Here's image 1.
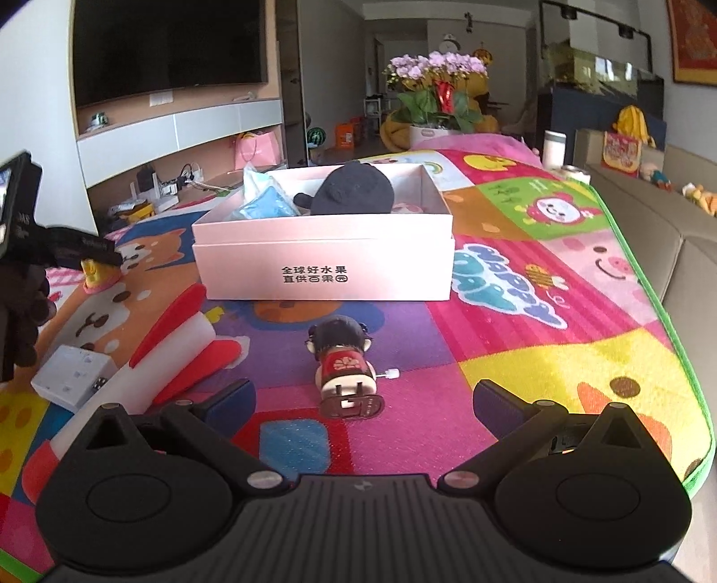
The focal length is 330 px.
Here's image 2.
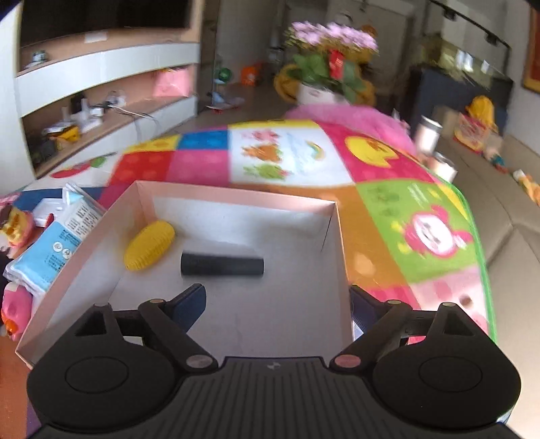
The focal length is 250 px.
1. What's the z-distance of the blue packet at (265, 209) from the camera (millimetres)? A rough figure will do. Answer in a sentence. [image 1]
It's 262 mm away.
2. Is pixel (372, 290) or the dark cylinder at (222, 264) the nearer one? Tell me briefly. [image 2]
Going with the dark cylinder at (222, 264).
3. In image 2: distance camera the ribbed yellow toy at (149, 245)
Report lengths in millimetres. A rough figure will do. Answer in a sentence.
It's 199 mm away.
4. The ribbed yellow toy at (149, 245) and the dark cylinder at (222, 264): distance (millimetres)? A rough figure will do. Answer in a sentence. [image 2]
It's about 67 mm.
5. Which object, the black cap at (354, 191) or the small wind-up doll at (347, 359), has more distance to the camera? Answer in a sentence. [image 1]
That's the black cap.
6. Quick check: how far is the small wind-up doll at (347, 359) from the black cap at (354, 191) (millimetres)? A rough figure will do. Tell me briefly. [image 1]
Approximately 169 mm.
